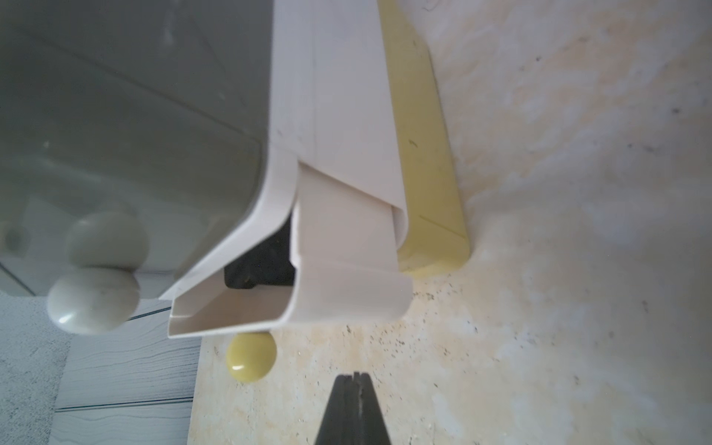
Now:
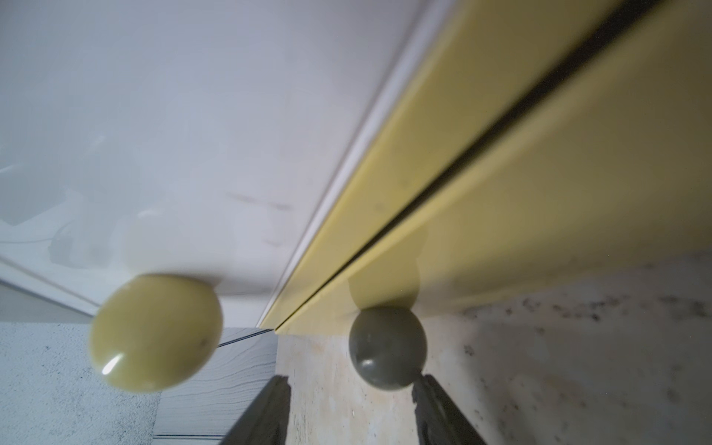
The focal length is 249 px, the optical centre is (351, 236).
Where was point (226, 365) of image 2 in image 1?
[146, 335]
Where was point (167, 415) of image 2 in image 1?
[75, 388]
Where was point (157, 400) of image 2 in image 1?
[61, 375]
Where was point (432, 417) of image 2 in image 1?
on the gripper
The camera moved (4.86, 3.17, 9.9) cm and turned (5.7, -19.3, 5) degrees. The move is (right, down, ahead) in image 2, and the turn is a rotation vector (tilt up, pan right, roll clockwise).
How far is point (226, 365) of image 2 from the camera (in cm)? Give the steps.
Same point in image 1: (146, 335)
Lens distortion: small, but non-square pixels can throw off triangulation
Estimated depth ≈ 57.3 cm
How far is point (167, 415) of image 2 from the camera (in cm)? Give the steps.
Same point in image 1: (75, 388)
Lens distortion: small, but non-square pixels can throw off triangulation
Estimated depth ≈ 52.1 cm
